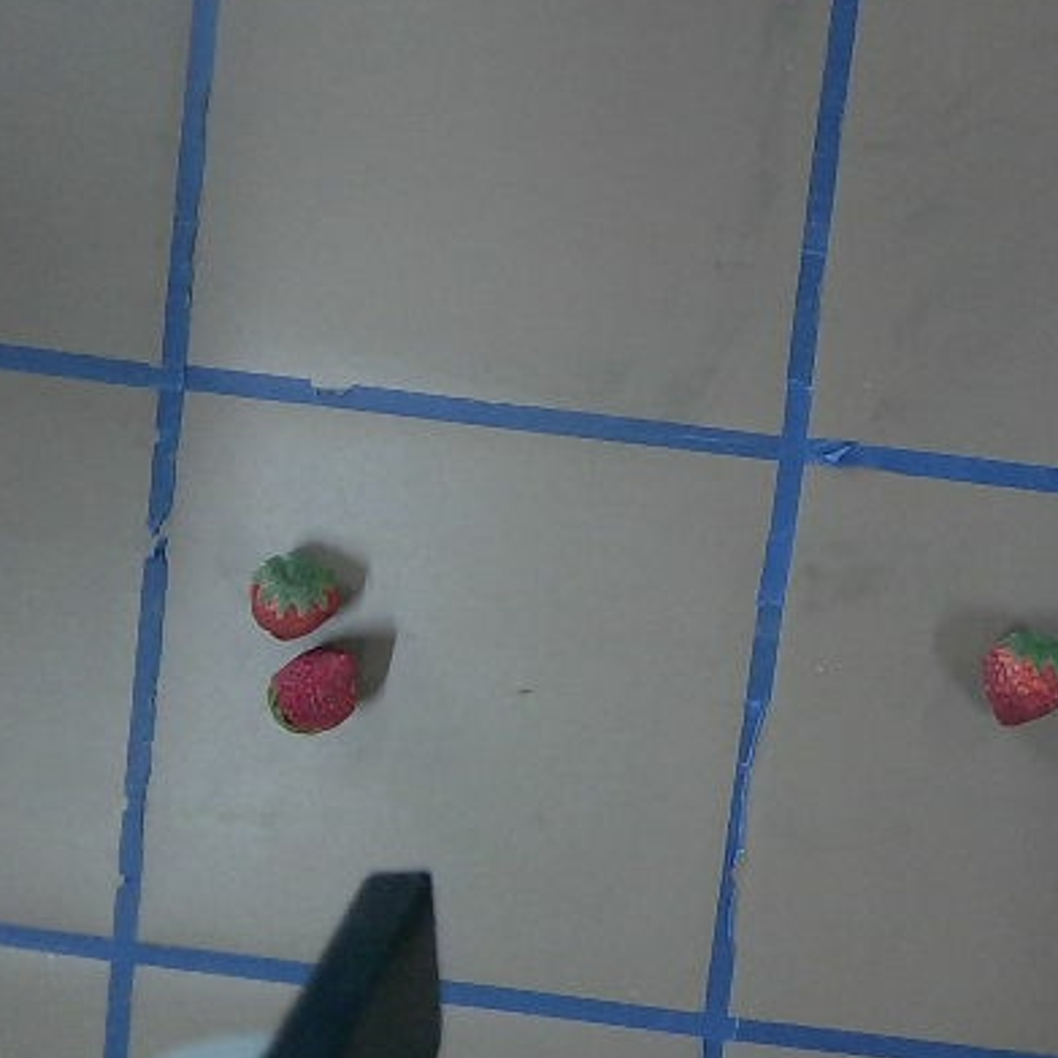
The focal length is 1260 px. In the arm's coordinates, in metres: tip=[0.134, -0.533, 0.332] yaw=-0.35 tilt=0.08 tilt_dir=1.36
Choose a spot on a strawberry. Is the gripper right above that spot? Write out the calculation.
Strawberry: pixel (293, 593)
Going straight down, the gripper lands at: (766, 568)
Error right in the image ≈ -0.177 m
Error up in the image ≈ -0.003 m
Image right, in the arm's axes = (cos(yaw), sin(yaw)) = (cos(-0.35), sin(-0.35)) = (0.939, -0.343)
Image up, in the arm's axes = (-sin(yaw), cos(yaw)) = (0.343, 0.939)
Move = error right × image right + error up × image up = -0.177 × (0.939, -0.343) + (-0.003) × (0.343, 0.939) = (-0.167, 0.058) m
Goal = tip + move = (0.134, -0.533) + (-0.167, 0.058) = (-0.033, -0.475) m
Distance to move = √((-0.167)² + 0.058²) = 0.177 m
Lined up (within 0.02 m)? 0.177 ≥ 0.02, so no
